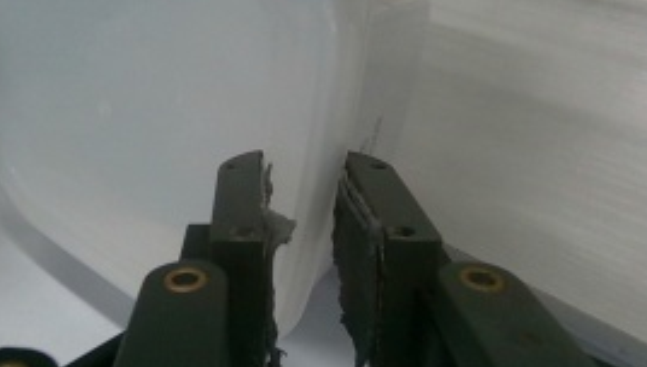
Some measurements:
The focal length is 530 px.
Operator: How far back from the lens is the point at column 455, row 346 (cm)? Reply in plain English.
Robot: Looks like 6.7 centimeters.
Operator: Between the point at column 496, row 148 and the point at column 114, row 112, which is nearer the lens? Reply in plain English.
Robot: The point at column 114, row 112 is closer.
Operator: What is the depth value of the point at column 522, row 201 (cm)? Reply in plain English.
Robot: 17.1 centimeters or so.
